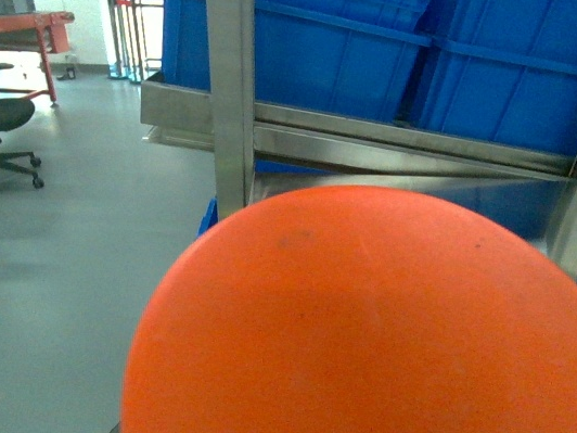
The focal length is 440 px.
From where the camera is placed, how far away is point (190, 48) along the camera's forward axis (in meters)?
0.763

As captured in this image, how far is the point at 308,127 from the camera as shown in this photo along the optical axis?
30.39 inches

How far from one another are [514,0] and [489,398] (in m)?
0.817

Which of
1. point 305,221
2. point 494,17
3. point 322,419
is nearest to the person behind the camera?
point 322,419

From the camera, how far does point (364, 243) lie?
0.080 metres

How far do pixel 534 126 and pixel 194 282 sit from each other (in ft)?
2.890

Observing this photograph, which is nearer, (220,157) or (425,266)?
(425,266)

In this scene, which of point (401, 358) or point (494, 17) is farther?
point (494, 17)

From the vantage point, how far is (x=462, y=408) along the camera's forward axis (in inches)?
2.46

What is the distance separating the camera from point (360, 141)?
76.4cm

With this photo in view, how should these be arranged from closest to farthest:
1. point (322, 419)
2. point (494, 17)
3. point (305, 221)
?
point (322, 419), point (305, 221), point (494, 17)

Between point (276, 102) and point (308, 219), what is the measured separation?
2.365 ft

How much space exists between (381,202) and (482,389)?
0.040m

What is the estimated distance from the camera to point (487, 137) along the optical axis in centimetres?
81.8

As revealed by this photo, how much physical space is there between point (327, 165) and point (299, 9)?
0.874ft

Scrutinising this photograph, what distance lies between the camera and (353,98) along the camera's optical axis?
0.836 metres

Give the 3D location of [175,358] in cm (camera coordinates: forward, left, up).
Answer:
(6.9, 1.8, -2.3)

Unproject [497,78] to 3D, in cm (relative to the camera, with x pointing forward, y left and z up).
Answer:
(76.6, -35.8, 23.7)

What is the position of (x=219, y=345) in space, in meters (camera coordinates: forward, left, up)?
(0.069, 0.011, -0.021)

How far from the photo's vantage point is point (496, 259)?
0.262 feet

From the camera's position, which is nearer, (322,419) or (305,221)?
(322,419)

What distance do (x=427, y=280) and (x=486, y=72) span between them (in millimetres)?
797

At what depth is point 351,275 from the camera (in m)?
0.075
